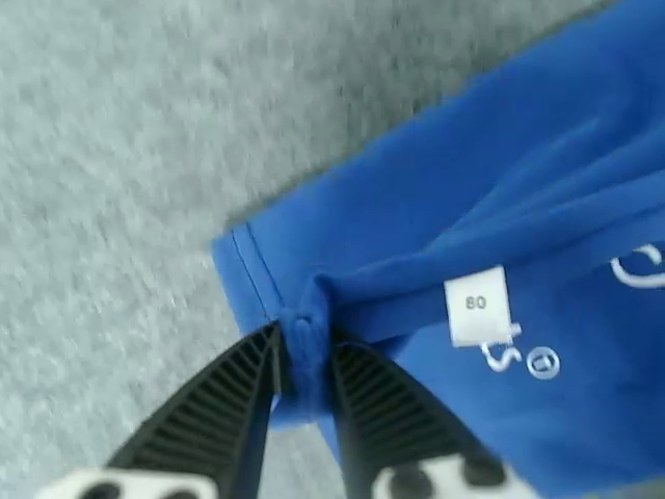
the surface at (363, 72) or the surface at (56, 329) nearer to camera The surface at (363, 72).
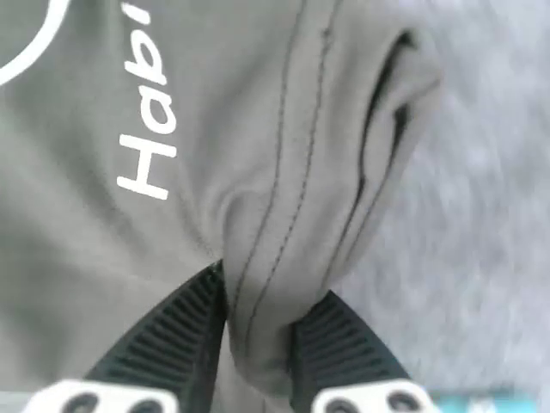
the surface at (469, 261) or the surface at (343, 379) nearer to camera The surface at (343, 379).
